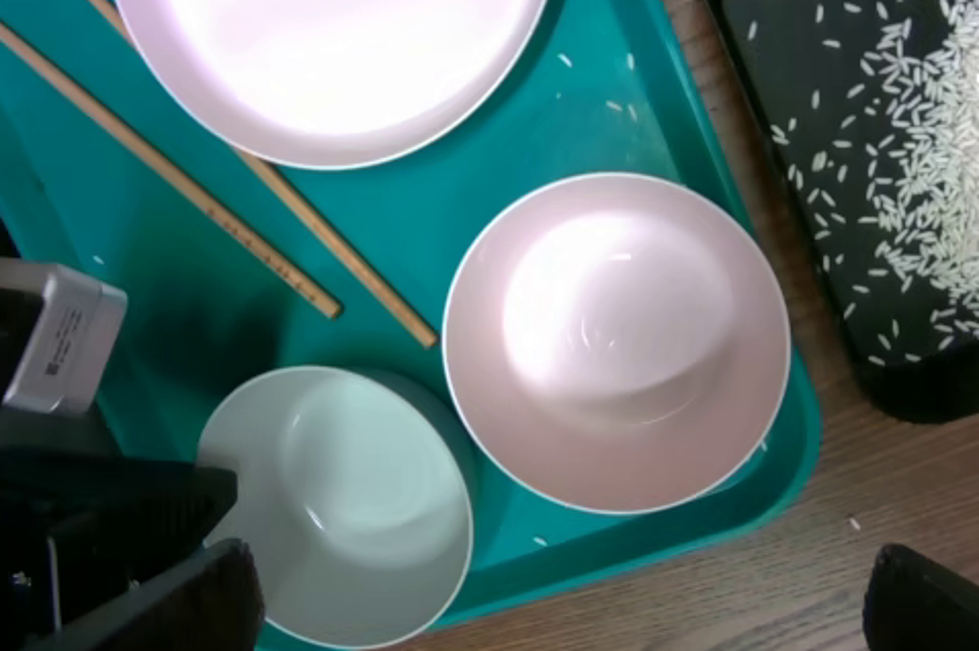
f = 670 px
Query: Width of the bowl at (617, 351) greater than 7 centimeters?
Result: Yes.
